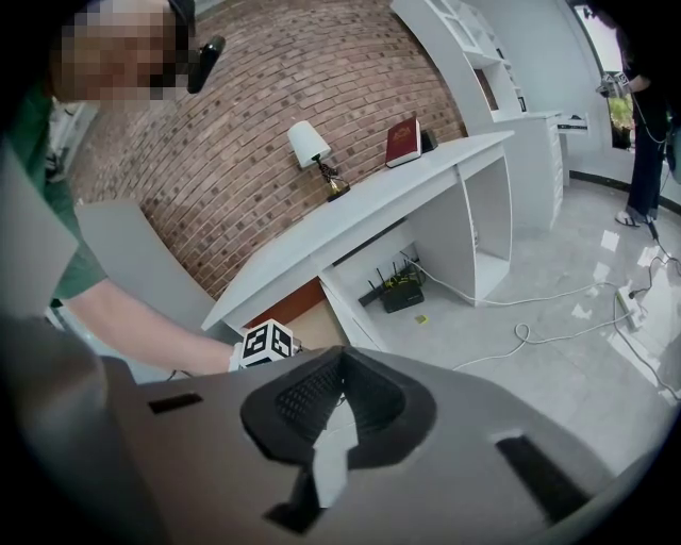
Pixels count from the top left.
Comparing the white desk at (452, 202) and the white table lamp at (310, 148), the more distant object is the white table lamp.
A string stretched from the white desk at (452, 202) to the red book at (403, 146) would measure 0.305 m.
